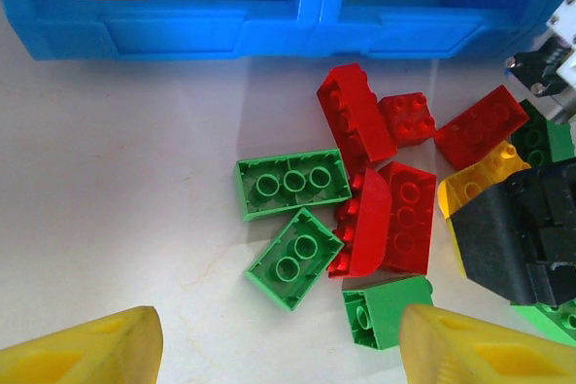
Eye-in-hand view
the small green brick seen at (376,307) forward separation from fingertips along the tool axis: 8.3 cm
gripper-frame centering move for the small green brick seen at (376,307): Right 5.1 cm; down 7.3 cm
